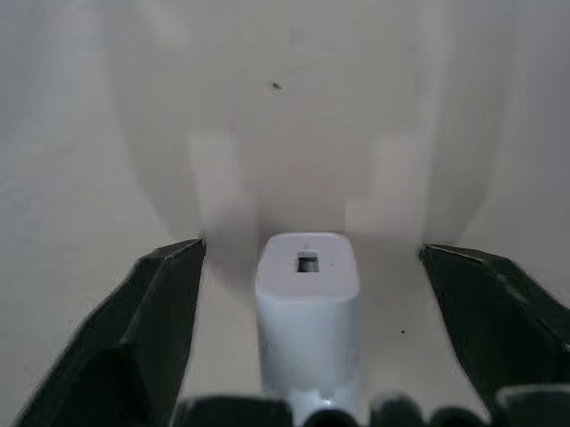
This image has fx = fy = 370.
Input: what depth is point (456, 94) at
In millimetres, please. Digits only.
Output: 92
Input: Is it more than 60 millimetres from the camera to point (135, 39)?
Output: Yes
Input: Camera distance of point (249, 144) (millimetres)? Digits only.
Output: 99
